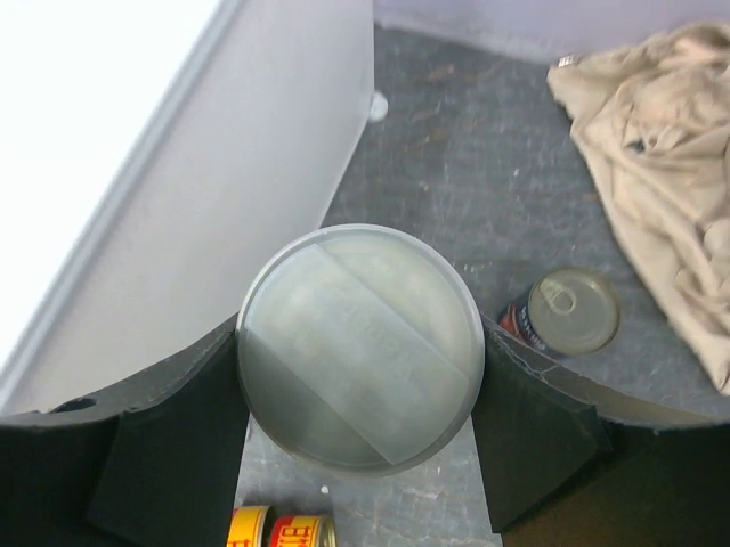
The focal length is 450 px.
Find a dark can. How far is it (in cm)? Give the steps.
Location: (566, 316)
Edge pixels: (536, 281), (594, 350)
Apparent span = sqrt((594 - 536)^2 + (350 - 281)^2) = 90 px
Physical span ≈ 7.0 cm
Depth = focal length * physical span / apparent span = 450 * 7.0 / 90 = 35.0 cm
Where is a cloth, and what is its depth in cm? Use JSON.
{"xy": [647, 105], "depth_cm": 47.7}
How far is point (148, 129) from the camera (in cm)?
18.7
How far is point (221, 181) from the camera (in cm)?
25.5
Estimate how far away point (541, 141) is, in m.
0.526
